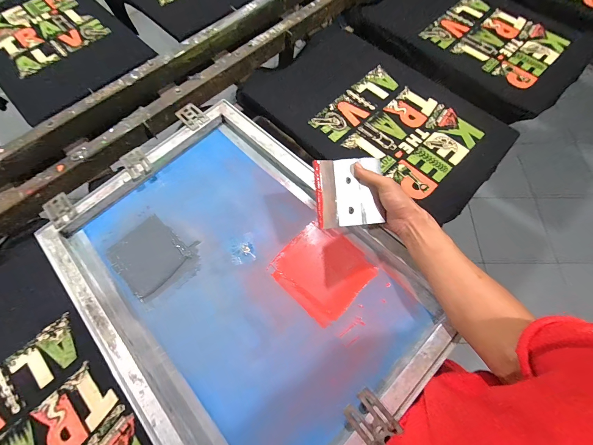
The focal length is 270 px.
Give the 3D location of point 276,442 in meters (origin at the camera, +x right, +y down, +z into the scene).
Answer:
(-0.032, 0.342, 0.423)

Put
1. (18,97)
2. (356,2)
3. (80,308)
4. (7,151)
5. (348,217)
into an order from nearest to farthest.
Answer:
(348,217), (80,308), (7,151), (18,97), (356,2)

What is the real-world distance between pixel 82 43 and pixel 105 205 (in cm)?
61.6

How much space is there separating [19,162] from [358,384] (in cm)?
91.1

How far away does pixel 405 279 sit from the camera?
1.627 ft

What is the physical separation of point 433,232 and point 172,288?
0.48m

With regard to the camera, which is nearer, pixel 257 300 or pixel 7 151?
pixel 257 300

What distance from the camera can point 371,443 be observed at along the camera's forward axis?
38.3cm

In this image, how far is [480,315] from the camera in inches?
15.15

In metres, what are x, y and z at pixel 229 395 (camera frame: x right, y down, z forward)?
(-0.112, 0.287, 0.451)

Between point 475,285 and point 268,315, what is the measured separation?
0.34 metres

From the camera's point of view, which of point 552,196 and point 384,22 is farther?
point 552,196

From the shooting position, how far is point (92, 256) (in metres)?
0.57

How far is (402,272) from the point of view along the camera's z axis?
19.80 inches

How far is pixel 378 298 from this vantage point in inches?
19.27

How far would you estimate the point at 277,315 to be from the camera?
1.640 ft

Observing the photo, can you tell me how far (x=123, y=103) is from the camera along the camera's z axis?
73.9cm

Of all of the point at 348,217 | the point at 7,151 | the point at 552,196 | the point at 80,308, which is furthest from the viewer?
the point at 552,196

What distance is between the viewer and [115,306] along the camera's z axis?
0.52 m

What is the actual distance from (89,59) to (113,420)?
967 mm

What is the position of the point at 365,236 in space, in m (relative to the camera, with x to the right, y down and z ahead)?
(0.134, 0.028, 0.531)

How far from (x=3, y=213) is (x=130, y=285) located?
34.7 cm
